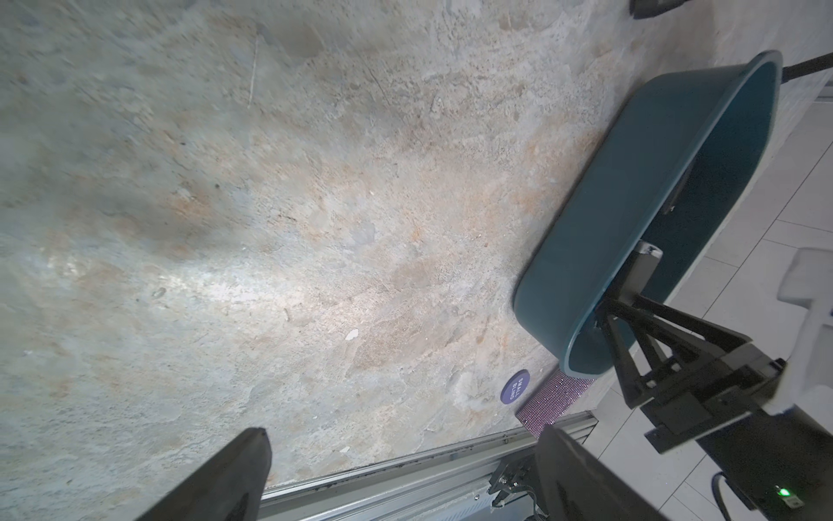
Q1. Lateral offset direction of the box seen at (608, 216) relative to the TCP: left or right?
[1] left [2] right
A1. [2]

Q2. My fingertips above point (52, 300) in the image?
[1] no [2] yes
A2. [1]

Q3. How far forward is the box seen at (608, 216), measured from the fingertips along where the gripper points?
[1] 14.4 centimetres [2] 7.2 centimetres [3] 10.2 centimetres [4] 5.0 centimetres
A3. [1]

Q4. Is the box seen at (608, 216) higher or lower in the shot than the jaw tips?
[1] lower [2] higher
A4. [2]

